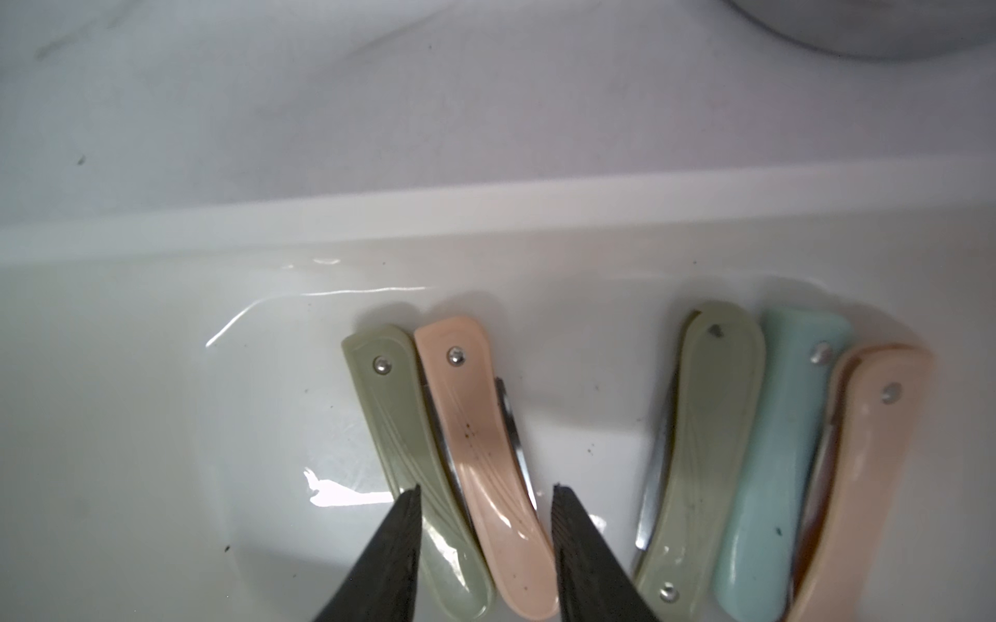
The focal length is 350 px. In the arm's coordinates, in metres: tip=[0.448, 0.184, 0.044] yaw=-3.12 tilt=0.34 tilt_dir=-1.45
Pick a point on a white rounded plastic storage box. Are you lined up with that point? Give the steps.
White rounded plastic storage box: at (195, 497)
Where the gripper would land: (490, 474)
Error right in the image ≈ -0.109 m
Error up in the image ≈ -0.019 m
Image right, in the arm's axes = (cos(yaw), sin(yaw)) = (cos(-3.12), sin(-3.12)) = (-1.000, -0.022)
Image up, in the arm's axes = (-sin(yaw), cos(yaw)) = (0.022, -1.000)
Move = error right × image right + error up × image up = -0.109 × (-1.000, -0.022) + (-0.019) × (0.022, -1.000) = (0.109, 0.021) m
Goal = tip + move = (0.448, 0.184) + (0.109, 0.021) = (0.557, 0.205) m
Length of the move = √(0.109² + 0.021²) = 0.111 m
Lined up (within 0.02 m)? 0.111 ≥ 0.02, so no
